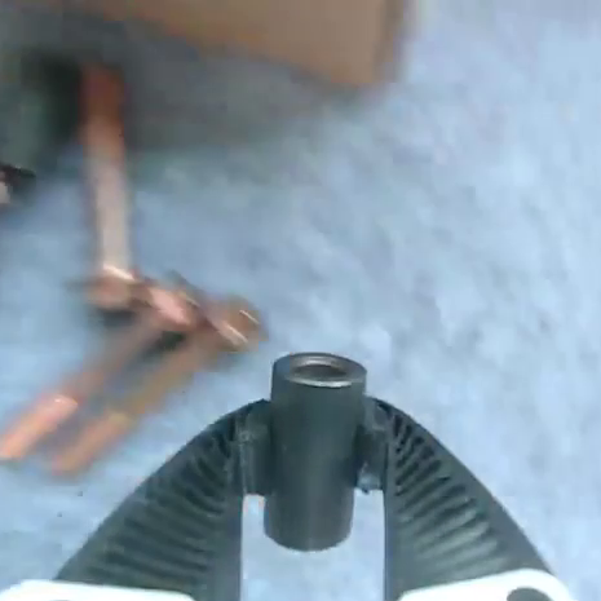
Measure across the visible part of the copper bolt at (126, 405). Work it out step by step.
True span ≈ 7.1 cm
Opposite edges: (54, 459), (253, 312)
Span in pixels = √((253 − 54)² + (459 − 312)²) = 247 px
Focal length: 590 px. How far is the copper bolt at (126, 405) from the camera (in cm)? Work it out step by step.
Depth = focal length × true span ÷ span in pixels = 590 × 7.1 ÷ 247 = 17.0 cm
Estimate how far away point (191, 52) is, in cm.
16.8
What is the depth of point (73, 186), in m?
0.169
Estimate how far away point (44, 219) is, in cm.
16.9
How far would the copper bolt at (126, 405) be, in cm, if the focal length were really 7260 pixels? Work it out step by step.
Depth = focal length × true span ÷ span in pixels = 7260 × 7.1 ÷ 247 = 208.7 cm
